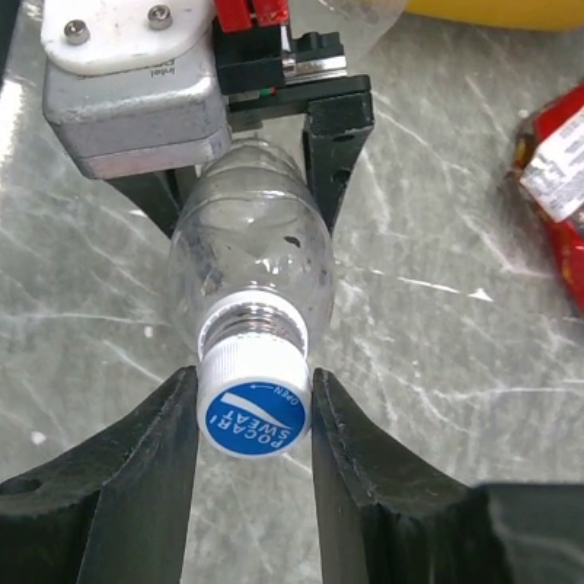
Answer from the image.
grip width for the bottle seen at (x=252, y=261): 0.05 m
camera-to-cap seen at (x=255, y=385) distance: 0.13 m
